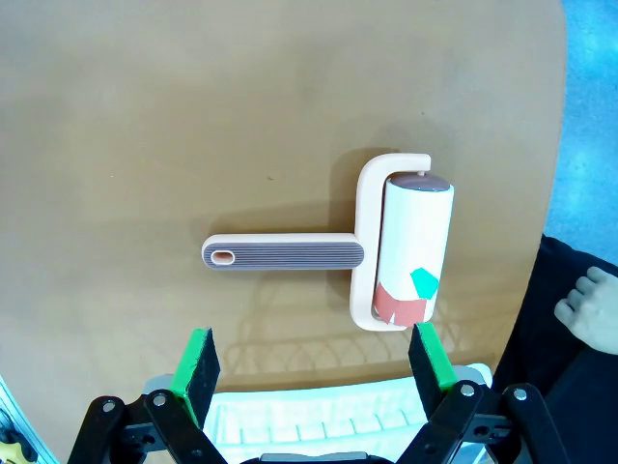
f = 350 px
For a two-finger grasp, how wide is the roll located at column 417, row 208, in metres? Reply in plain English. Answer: The roll located at column 417, row 208 is approximately 0.047 m in width.
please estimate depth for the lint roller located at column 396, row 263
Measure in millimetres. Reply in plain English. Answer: The camera sees the lint roller located at column 396, row 263 at a depth of 235 mm.
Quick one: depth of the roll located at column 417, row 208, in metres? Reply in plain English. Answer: The distance from the camera to the roll located at column 417, row 208 is 0.219 m.
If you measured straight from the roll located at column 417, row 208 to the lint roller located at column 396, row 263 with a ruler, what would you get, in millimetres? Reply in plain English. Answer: distance from the roll located at column 417, row 208 to the lint roller located at column 396, row 263 is roughly 41 mm
